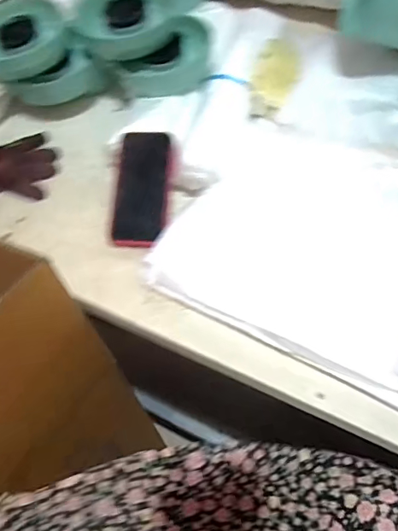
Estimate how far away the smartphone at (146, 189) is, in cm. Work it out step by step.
Opposite edges: (149, 132), (136, 247)
Real size parallel to the image plane ≈ 16.0 cm
Apparent size = sqrt((149 - 136)^2 + (247 - 132)^2) = 116 px
Focal length ≈ 480 px
Distance = focal length * real size / apparent size = 480 * 16.0 / 116 = 66.2 cm
